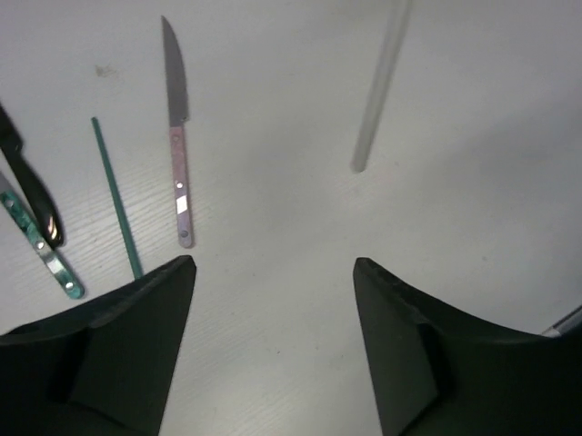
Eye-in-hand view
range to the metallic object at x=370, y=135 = 364 millimeters.
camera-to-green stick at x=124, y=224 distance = 320 millimeters.
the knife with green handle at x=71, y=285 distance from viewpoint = 304 millimeters.
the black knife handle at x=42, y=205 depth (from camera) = 310 millimeters.
